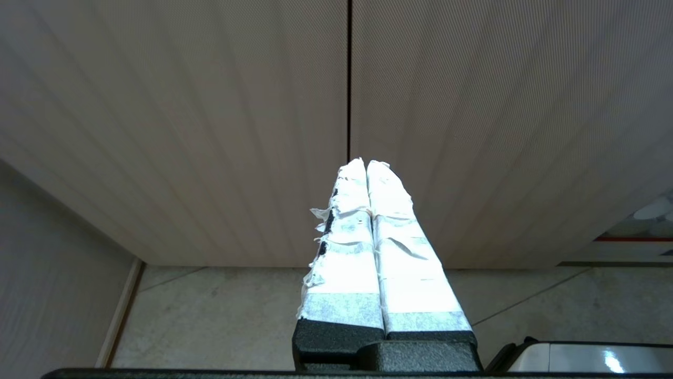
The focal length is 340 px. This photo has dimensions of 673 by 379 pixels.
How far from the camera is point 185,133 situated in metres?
0.333

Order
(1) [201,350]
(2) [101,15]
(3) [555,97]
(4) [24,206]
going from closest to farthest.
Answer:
(2) [101,15] < (3) [555,97] < (4) [24,206] < (1) [201,350]

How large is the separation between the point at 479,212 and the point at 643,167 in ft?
0.580

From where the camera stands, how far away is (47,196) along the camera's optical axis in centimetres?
45.2

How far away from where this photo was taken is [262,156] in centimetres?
35.8

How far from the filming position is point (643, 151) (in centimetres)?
34.8

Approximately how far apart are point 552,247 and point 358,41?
1.605ft

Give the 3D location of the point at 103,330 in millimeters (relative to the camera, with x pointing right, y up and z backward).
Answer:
(-383, -225, -556)

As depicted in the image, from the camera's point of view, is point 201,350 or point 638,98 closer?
point 638,98

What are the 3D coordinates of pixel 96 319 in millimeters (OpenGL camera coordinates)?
(-384, -201, -541)

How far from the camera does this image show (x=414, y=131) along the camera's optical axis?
327 millimetres

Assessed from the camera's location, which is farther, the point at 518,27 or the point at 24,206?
the point at 24,206

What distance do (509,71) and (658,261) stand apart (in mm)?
603

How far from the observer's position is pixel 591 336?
0.618m

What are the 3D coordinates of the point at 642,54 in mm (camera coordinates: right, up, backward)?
(231, 105, -254)

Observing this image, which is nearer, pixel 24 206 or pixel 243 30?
pixel 243 30

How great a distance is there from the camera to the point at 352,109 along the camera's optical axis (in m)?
0.305

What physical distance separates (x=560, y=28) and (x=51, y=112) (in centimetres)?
43.0

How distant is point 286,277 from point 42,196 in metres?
0.379

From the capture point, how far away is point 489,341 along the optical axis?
0.579 metres

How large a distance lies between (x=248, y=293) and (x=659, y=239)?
710 millimetres

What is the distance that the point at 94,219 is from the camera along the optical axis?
0.480 meters

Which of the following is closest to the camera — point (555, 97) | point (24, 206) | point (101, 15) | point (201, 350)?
point (101, 15)
